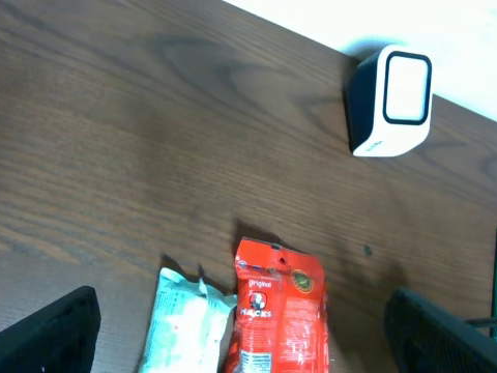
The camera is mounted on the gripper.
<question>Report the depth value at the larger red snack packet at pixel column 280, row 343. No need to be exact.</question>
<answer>Somewhere near 333 mm.</answer>
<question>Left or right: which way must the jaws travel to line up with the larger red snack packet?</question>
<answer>Easy: right.</answer>
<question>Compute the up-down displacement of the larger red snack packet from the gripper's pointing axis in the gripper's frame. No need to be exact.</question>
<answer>Jog 214 mm down.</answer>
